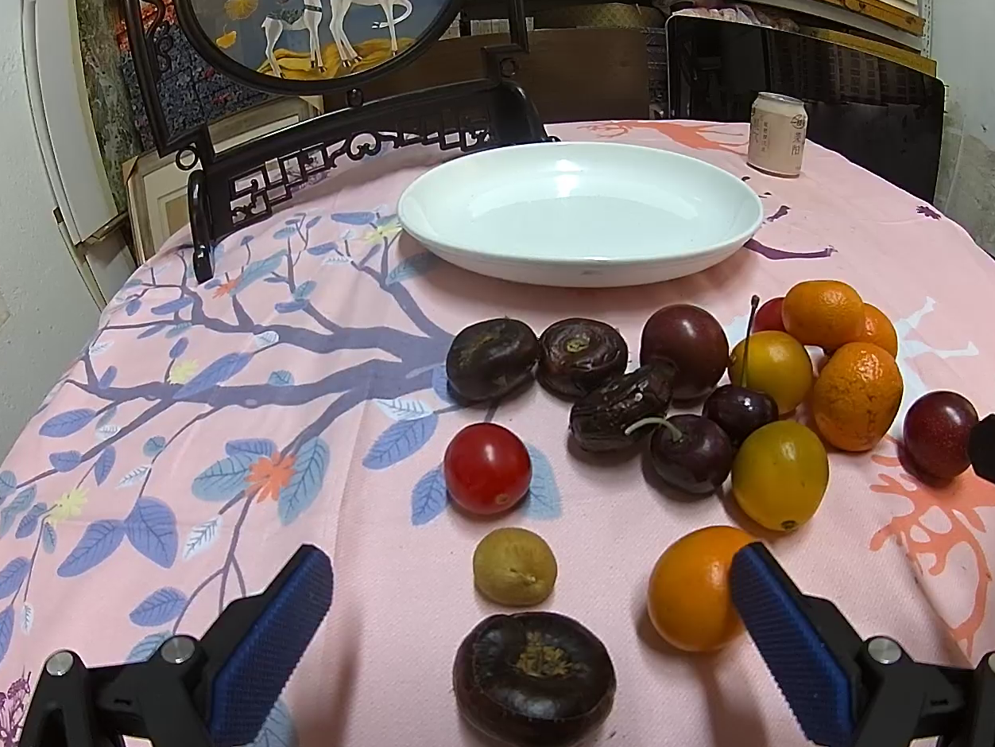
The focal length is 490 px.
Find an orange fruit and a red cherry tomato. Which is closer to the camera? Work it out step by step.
Orange fruit: pixel (694, 616), depth ≈ 11.3 cm
Red cherry tomato: pixel (486, 461), depth ≈ 16.0 cm
Compare the depths: 11.3 < 16.0
Closer: orange fruit
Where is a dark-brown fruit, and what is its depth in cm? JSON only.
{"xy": [535, 680], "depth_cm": 10.5}
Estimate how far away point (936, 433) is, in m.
0.148
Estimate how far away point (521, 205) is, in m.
0.361
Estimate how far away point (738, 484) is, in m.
0.152
